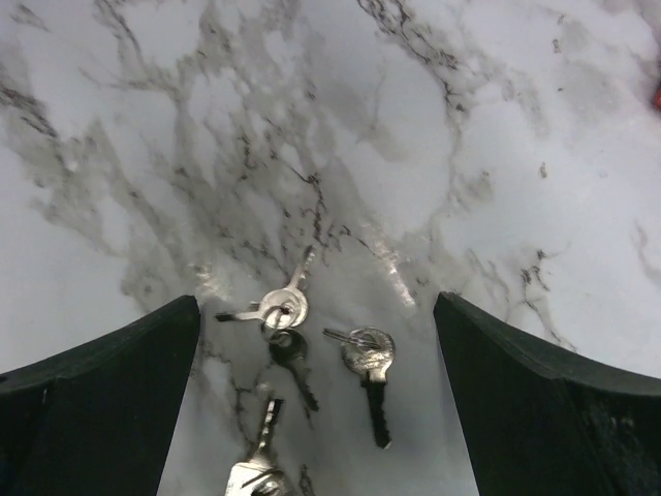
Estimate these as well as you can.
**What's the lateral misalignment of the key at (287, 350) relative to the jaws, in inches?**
Left by 0.4 in

